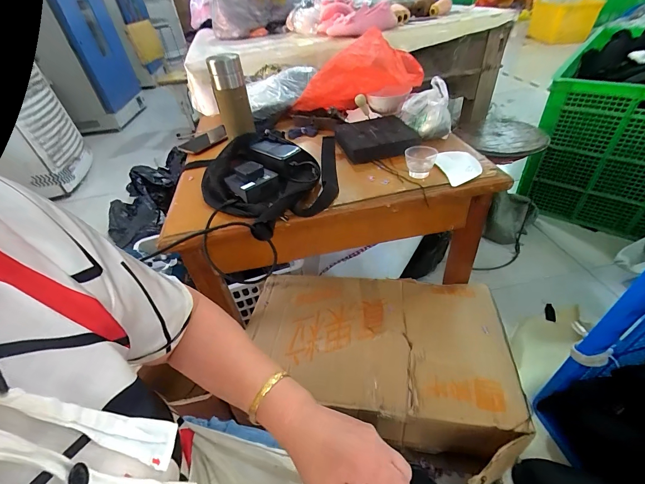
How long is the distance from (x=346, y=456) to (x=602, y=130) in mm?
1365

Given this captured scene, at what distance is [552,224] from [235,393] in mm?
1488

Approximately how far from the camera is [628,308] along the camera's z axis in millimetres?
513

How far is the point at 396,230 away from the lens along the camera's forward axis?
0.600m

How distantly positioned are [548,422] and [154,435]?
83.3 cm

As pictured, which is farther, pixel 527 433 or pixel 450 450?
pixel 450 450

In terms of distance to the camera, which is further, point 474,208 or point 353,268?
point 353,268

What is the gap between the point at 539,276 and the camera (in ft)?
3.637

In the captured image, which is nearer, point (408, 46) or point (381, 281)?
point (381, 281)

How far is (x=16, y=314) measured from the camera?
0.169 metres

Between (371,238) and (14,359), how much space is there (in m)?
0.518

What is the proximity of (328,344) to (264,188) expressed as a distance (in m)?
0.338

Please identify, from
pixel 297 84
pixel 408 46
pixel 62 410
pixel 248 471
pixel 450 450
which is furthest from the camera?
pixel 408 46

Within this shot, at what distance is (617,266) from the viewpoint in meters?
1.026

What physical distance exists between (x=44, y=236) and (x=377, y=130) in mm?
596

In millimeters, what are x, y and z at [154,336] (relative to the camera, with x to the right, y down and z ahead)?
(-163, 92, 303)

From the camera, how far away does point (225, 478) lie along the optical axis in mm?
364

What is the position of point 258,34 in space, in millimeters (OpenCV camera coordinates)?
(-236, -762, 1147)

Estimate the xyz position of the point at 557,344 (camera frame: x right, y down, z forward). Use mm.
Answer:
(667, 290, 884)

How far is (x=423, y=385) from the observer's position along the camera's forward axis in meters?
0.576

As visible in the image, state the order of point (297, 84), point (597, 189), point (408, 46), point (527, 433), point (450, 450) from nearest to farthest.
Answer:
1. point (527, 433)
2. point (450, 450)
3. point (297, 84)
4. point (408, 46)
5. point (597, 189)

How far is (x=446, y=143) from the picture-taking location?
0.696m

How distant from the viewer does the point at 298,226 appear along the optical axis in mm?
536
